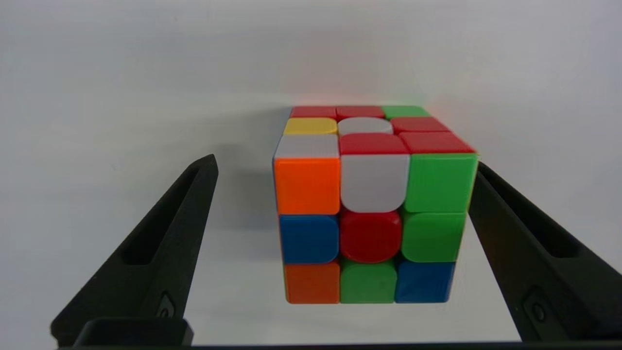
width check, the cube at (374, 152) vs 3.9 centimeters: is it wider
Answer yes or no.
no

